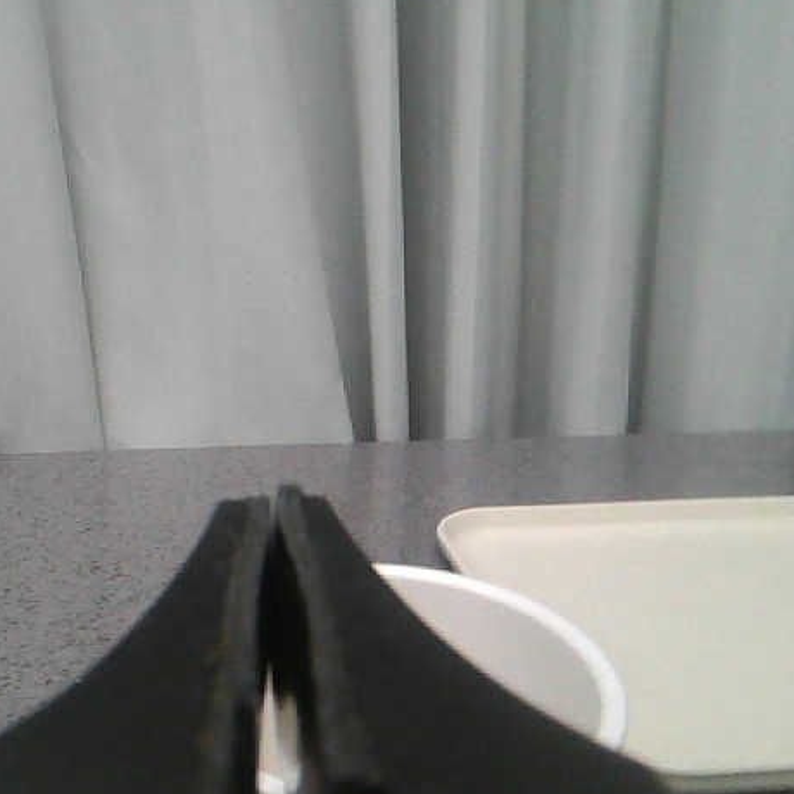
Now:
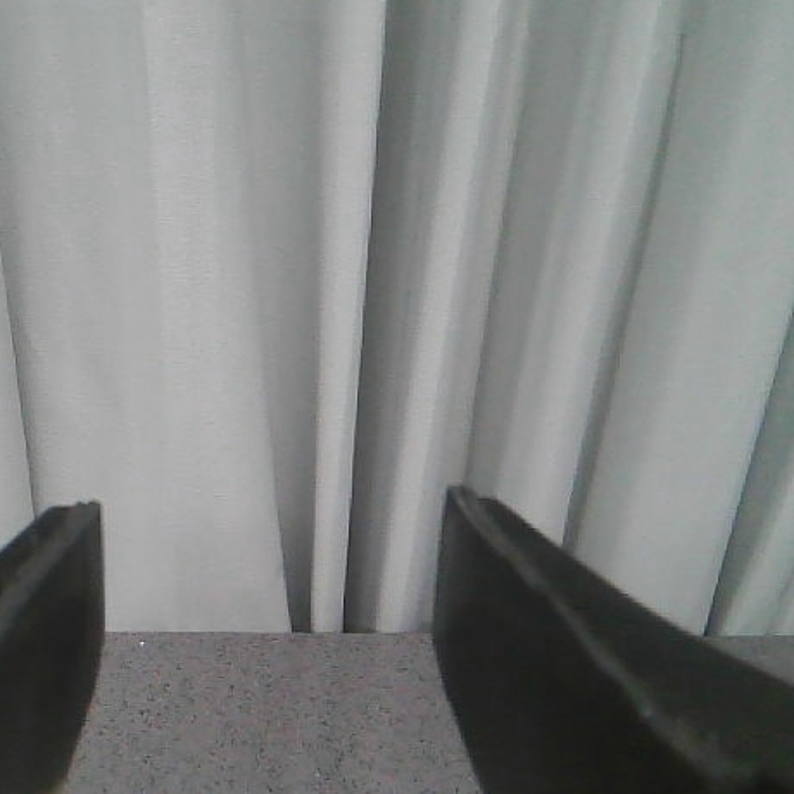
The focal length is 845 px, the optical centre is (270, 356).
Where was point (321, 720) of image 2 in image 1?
[395, 477]
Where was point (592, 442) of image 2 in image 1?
[644, 227]
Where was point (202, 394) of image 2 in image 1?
[244, 165]
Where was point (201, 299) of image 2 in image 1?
[235, 58]
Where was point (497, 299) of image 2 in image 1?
[527, 73]
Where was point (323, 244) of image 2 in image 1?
[350, 7]
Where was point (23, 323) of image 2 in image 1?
[66, 117]
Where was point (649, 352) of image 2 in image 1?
[687, 118]
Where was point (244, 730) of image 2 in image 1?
[314, 486]
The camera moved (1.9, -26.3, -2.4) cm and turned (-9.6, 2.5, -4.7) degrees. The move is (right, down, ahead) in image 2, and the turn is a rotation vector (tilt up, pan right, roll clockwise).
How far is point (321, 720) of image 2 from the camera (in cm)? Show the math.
Same point in image 1: (395, 477)
Lens distortion: small
Corrected for the turn = (395, 477) rotated by (9.6, -2.5, 4.7) degrees = (352, 343)
Shift in y = 343 − 720 = -377 px
Pixels from centre = 343 − 356 = -13 px
Depth = (focal length × move down − pixels from centre × move ahead) ÷ shift = (845 × (-26.3) − (-13) × (-2.4)) ÷ (-377) = (-22223.5 − 31.2) ÷ (-377) = -22254.7 ÷ (-377) = 59.0 cm
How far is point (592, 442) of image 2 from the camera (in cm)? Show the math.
Same point in image 1: (644, 227)
Lens distortion: small
Corrected for the turn = (644, 227) rotated by (9.6, -2.5, 4.7) degrees = (629, 112)
Shift in y = 112 − 442 = -330 px
Pixels from centre = 112 − 356 = -244 px
Depth = (focal length × move down − pixels from centre × move ahead) ÷ shift = (845 × (-26.3) − (-244) × (-2.4)) ÷ (-330) = (-22223.5 − 585.6) ÷ (-330) = -22809.1 ÷ (-330) = 69.1 cm
